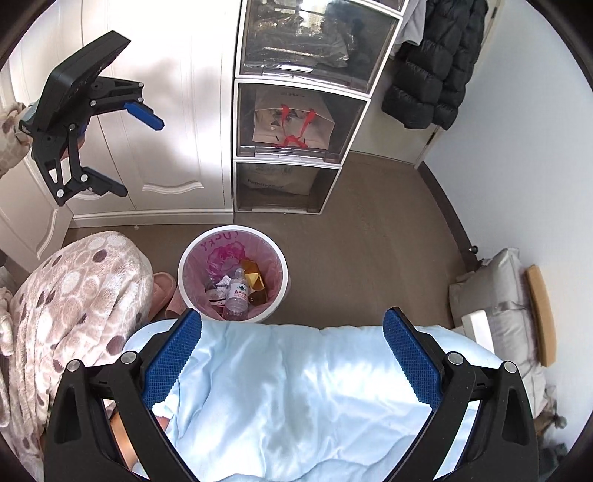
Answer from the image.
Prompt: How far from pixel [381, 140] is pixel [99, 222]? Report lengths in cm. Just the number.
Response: 159

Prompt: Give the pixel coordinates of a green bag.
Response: not in view

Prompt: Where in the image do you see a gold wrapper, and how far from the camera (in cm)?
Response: [254, 280], 63 cm

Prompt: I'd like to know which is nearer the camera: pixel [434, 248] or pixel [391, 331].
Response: pixel [391, 331]

